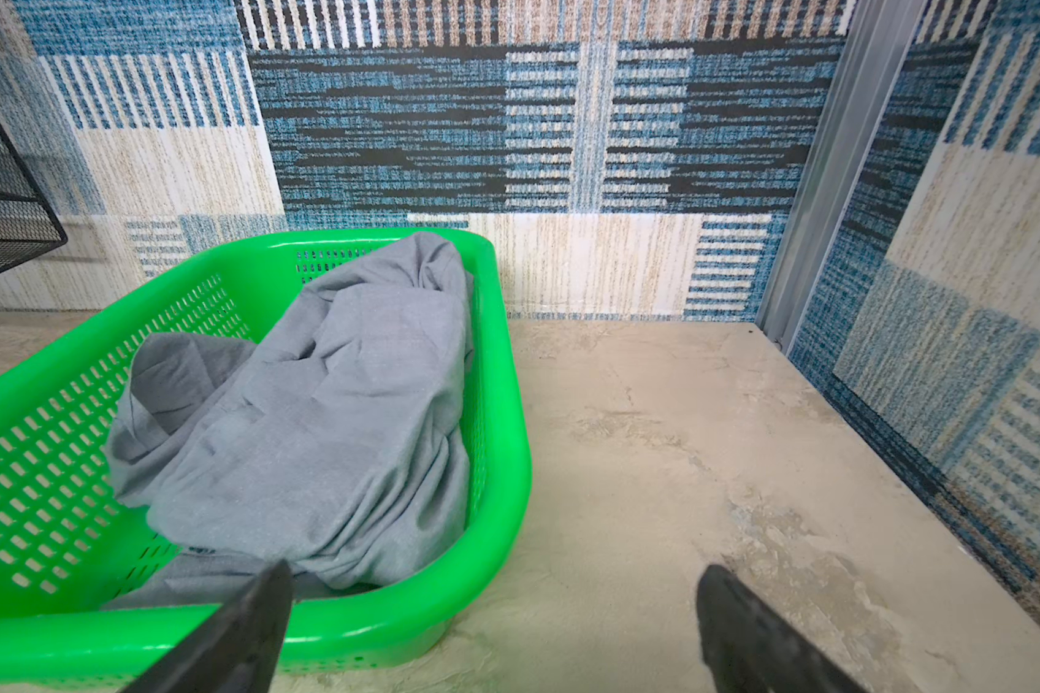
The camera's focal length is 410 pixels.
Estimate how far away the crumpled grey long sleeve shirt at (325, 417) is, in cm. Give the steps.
Actual size ≈ 21.5 cm
Edges: (110, 429), (462, 410)
Size in pixels = √((462 − 110)² + (429 − 410)²) = 353 px
Depth = focal length × actual size / size in pixels = 410 × 21.5 / 353 = 25.0 cm
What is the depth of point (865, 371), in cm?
36.9
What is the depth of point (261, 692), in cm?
8.4
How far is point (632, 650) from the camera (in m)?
0.195
